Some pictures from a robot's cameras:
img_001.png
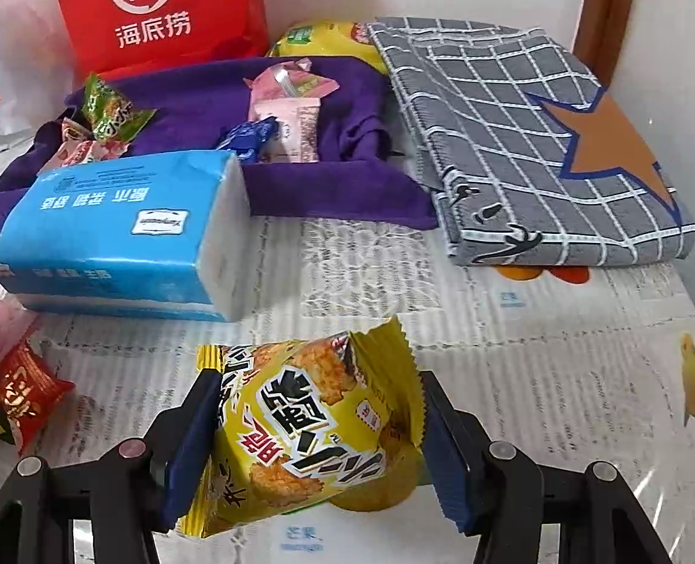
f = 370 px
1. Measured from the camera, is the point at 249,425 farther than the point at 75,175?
no
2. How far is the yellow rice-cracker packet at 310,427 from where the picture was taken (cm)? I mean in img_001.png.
7.8 cm
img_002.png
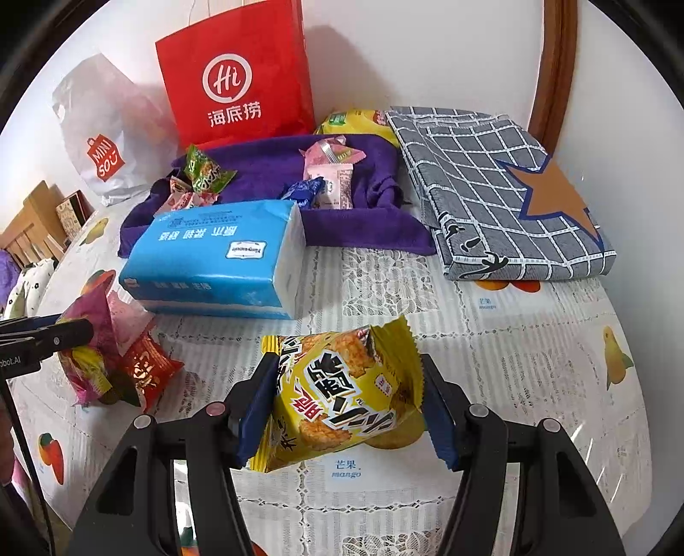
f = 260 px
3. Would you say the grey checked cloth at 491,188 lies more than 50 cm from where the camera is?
no
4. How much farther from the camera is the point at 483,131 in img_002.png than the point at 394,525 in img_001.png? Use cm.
19.4 cm
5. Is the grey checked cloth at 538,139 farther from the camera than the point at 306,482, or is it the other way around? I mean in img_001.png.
the grey checked cloth at 538,139
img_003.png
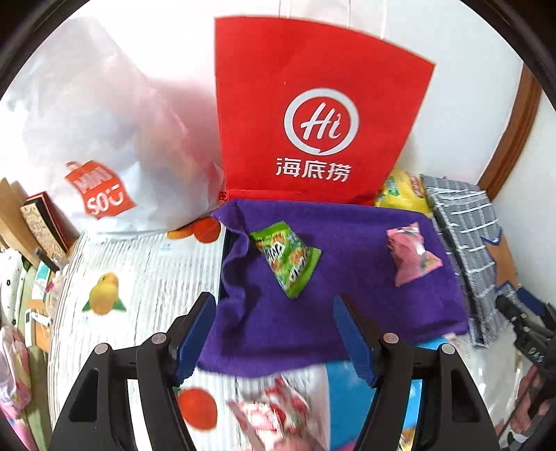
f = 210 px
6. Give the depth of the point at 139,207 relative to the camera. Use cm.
22.1 cm
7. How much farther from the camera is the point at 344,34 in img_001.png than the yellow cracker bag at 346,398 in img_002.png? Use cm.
28.0 cm
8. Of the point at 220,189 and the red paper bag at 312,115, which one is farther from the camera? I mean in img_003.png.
the point at 220,189
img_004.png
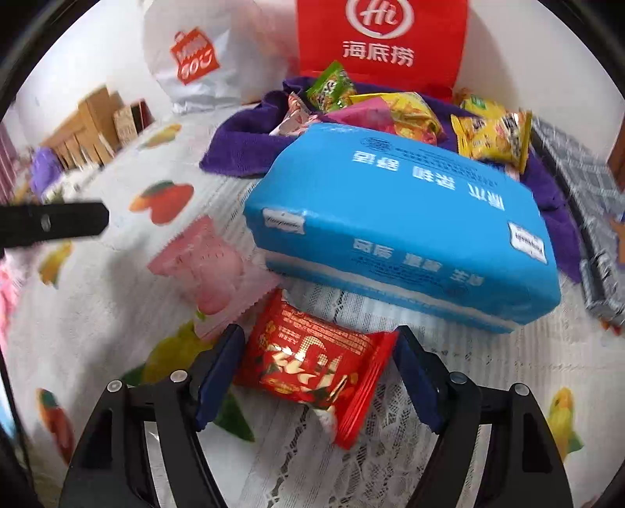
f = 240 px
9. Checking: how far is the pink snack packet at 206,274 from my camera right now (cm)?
12.2 cm
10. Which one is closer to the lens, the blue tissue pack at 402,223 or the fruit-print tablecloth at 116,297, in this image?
the blue tissue pack
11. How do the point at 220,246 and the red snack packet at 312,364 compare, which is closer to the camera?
the red snack packet at 312,364
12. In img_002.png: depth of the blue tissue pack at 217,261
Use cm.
16.3 cm
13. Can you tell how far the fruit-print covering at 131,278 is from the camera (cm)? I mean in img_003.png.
24.2 cm
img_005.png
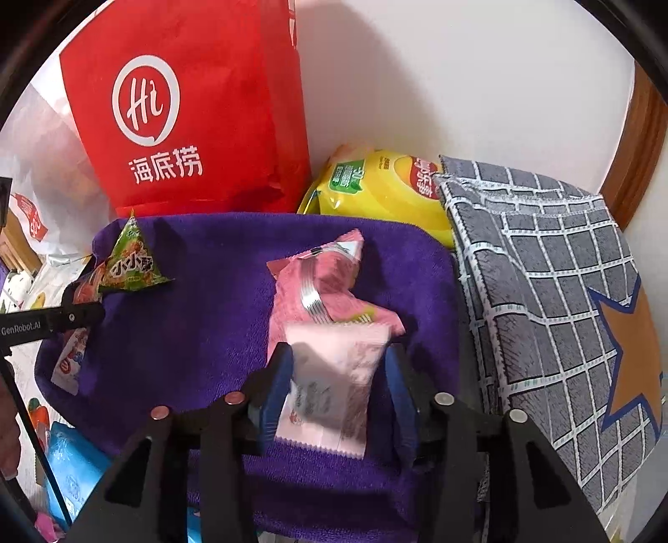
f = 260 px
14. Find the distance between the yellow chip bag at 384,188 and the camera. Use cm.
20.9 cm
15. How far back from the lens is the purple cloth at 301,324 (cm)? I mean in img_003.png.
22.7 cm
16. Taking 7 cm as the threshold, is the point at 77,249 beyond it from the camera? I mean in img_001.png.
yes
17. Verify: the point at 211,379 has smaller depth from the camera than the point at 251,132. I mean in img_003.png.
yes
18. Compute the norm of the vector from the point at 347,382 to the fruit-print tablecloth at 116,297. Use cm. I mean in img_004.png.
16.8 cm
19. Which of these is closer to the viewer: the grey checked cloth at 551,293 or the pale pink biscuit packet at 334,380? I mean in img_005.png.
the pale pink biscuit packet
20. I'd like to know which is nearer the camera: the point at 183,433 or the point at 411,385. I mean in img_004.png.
the point at 183,433
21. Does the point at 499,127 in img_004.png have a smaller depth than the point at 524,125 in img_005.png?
yes
